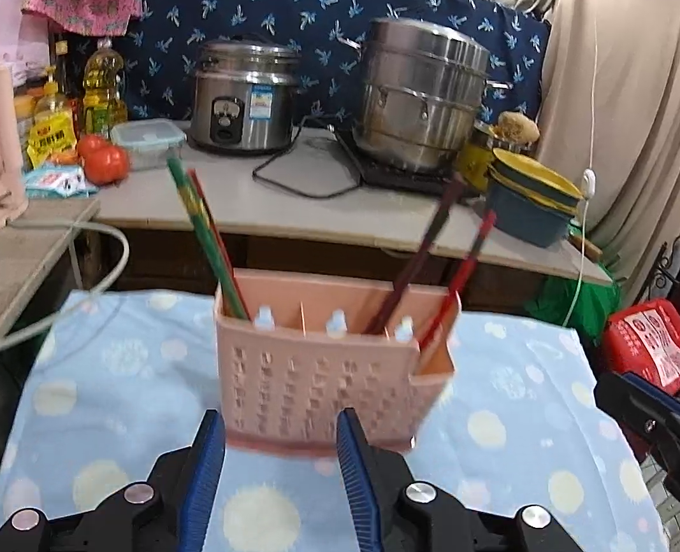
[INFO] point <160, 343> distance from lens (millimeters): 396
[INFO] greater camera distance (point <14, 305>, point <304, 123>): point <304, 123>
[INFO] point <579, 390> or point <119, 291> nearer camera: point <579, 390>
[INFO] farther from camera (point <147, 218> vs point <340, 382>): point <147, 218>
